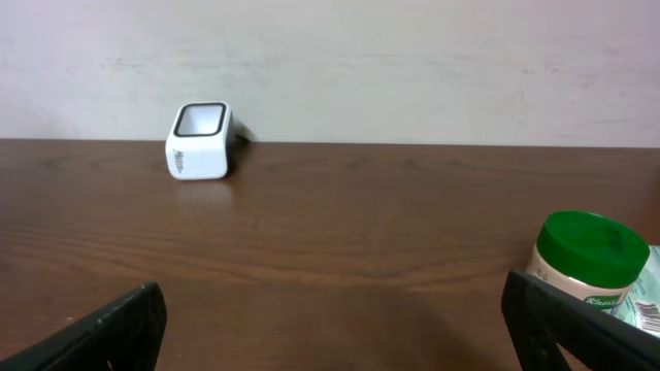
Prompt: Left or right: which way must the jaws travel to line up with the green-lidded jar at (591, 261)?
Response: right

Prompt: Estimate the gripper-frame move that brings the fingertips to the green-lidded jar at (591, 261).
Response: right by 7.3 inches, down by 2.9 inches and forward by 4.7 inches

